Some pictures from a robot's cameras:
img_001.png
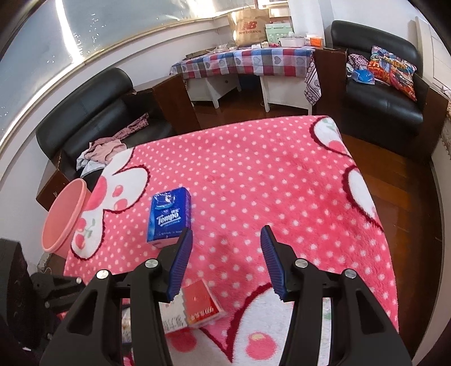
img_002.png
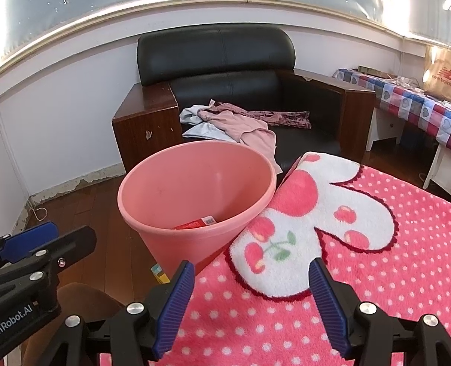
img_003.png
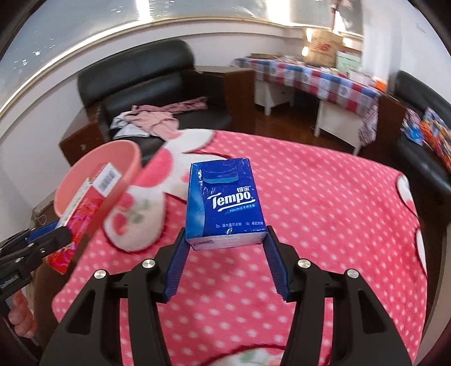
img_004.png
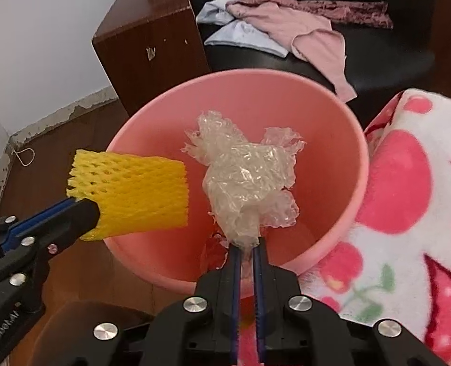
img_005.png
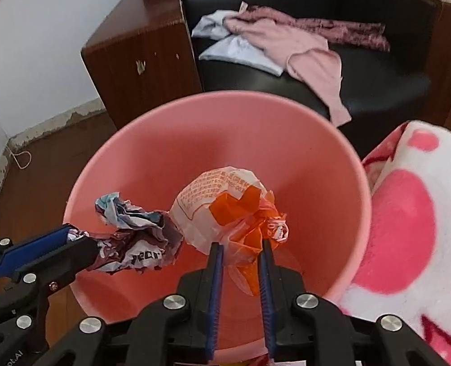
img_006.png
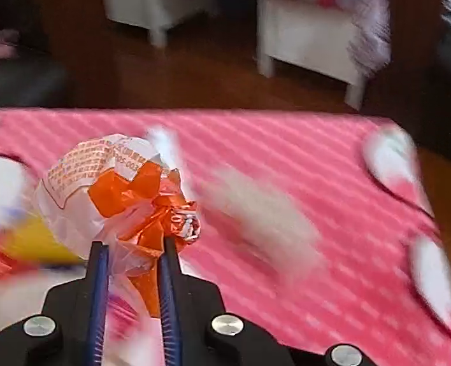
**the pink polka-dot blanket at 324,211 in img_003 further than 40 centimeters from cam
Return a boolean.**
false

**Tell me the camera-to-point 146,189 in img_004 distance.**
That's 17.7 centimeters.

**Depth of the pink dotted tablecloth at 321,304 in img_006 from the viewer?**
Roughly 25.7 centimeters from the viewpoint.

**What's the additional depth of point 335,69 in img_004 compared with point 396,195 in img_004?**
The gap is 34.1 centimeters.

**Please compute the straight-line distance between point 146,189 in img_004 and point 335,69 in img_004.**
Around 50.4 centimeters, point to point.

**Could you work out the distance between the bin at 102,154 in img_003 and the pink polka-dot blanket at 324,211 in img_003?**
About 47.6 centimeters.

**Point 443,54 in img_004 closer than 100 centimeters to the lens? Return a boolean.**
true

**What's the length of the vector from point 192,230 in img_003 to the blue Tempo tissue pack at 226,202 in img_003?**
It's about 3.0 centimeters.

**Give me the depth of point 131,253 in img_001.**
The depth is 21.2 centimeters.

